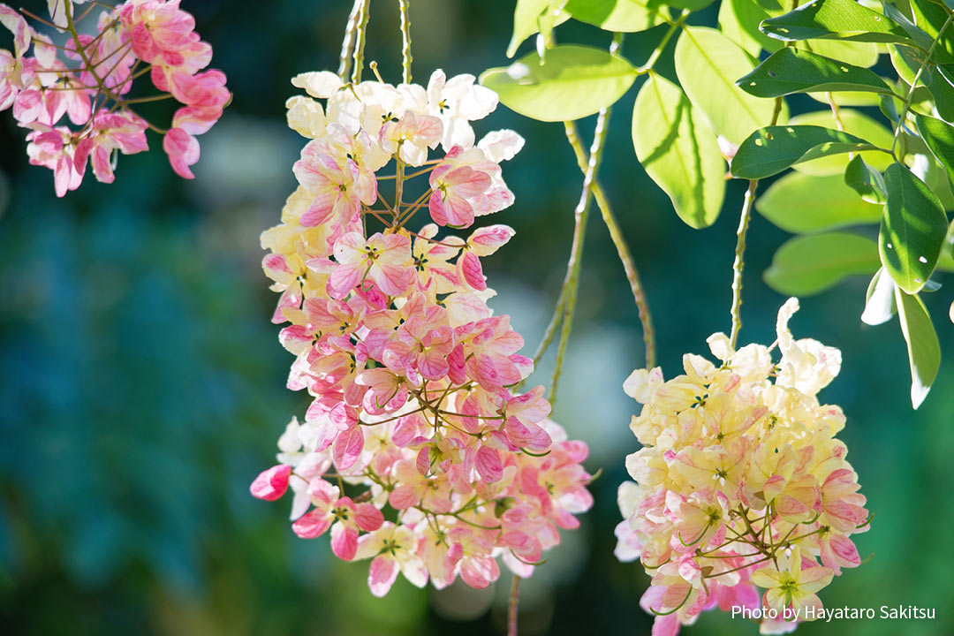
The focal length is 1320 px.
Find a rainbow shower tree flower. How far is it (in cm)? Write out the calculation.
Position in the image: (412, 344)
Edge pixels: (358, 64), (445, 584)
Span in pixels = sqrt((445 - 358)**2 + (584 - 64)**2) = 527 px
Actual span ~ 24.5 cm
Distance = focal length * actual span / span in pixels = 1320 * 24.5 / 527 = 61.4 cm
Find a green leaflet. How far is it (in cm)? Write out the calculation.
Position in the image: (562, 82)
Edge pixels: (486, 86), (634, 76)
Span in pixels = sqrt((634 - 486)**2 + (86 - 76)**2) = 148 px
Actual span ~ 7.4 cm
Distance = focal length * actual span / span in pixels = 1320 * 7.4 / 148 = 66.0 cm
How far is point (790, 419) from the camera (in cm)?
62.1
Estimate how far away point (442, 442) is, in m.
0.609
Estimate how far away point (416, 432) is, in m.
0.610
